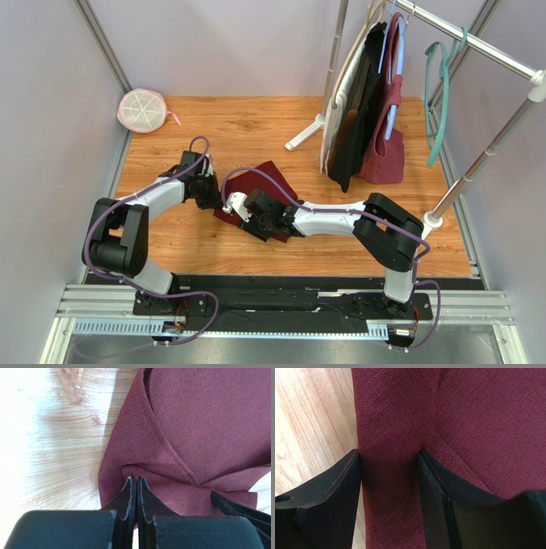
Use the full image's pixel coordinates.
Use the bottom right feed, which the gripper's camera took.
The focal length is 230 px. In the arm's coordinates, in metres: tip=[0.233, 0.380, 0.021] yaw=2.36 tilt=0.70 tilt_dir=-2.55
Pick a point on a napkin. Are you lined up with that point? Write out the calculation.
Napkin: at (514, 380)
Where the gripper would land if lowered straight down: (388, 455)
Gap right in the image ≈ 0.084 m
Gap up in the image ≈ 0.047 m
Image right, in the arm's axes = (cos(yaw), sin(yaw)) = (cos(2.36), sin(2.36)) = (-0.710, 0.704)
Image up, in the arm's axes = (-sin(yaw), cos(yaw)) = (-0.704, -0.710)
Move = gap right × image right + gap up × image up = 0.084 × (-0.710, 0.704) + 0.047 × (-0.704, -0.710) = (-0.093, 0.026) m
Goal = tip + move = (0.233, 0.380) + (-0.093, 0.026) = (0.140, 0.406) m
Distance to move = √((-0.093)² + 0.026²) = 0.097 m
Lined up (within 0.02 m)? 0.097 ≥ 0.02, so no
